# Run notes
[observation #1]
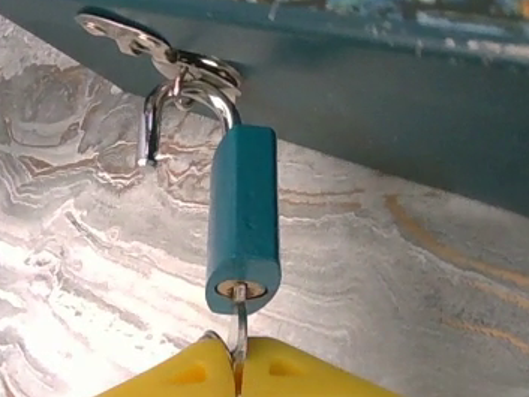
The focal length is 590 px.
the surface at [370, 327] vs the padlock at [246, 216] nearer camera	the padlock at [246, 216]
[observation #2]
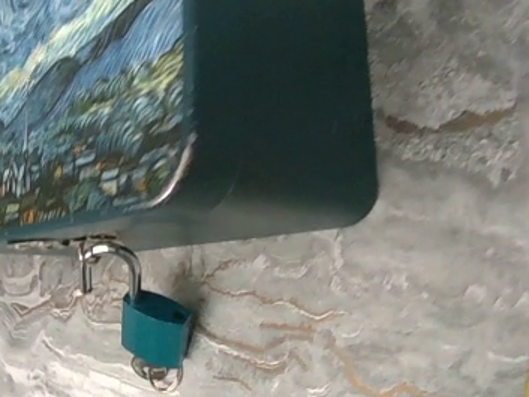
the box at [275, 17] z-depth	5.7 in
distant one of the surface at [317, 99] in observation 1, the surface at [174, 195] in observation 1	the surface at [174, 195] in observation 1
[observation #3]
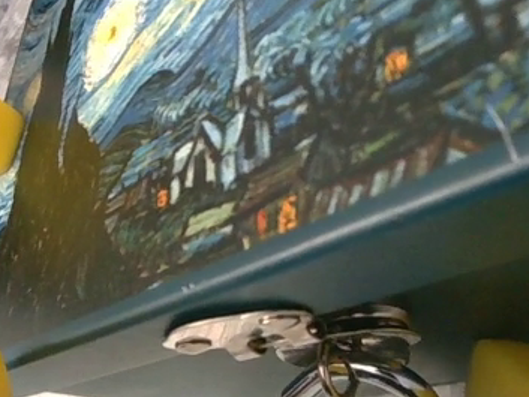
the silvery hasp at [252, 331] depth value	2.7 in
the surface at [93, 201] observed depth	3.6 in
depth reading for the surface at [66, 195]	4.0 in
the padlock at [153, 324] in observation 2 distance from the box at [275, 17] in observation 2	4.5 in
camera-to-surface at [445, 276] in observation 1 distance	5.0 in
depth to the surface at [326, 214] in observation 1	5.7 in
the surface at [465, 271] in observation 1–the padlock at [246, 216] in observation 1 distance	2.3 in
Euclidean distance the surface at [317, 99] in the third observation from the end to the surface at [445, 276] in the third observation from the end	1.9 in
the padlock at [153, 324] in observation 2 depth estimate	8.0 in
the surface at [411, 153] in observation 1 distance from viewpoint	4.4 in
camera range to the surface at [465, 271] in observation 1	4.9 in
